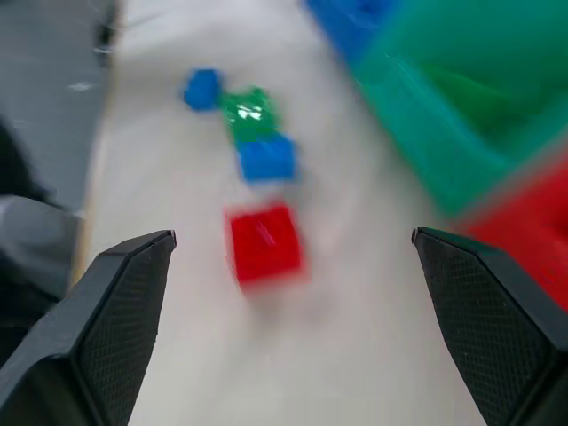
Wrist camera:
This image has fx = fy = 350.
Input: how wide the red block is in inches? Reply in plain English.
Output: Roughly 1.2 inches.
Input: Give the depth of the red block relative to the camera. Give it in inches. Reply in plain English.
Output: Estimated at 6.2 inches.
